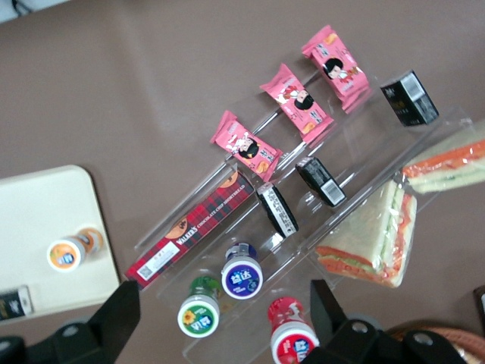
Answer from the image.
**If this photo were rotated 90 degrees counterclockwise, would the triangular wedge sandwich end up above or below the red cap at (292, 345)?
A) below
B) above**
B) above

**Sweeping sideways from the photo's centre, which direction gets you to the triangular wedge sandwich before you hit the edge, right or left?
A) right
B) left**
A) right

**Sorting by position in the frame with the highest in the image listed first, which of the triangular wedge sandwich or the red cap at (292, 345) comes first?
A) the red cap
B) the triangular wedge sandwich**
B) the triangular wedge sandwich

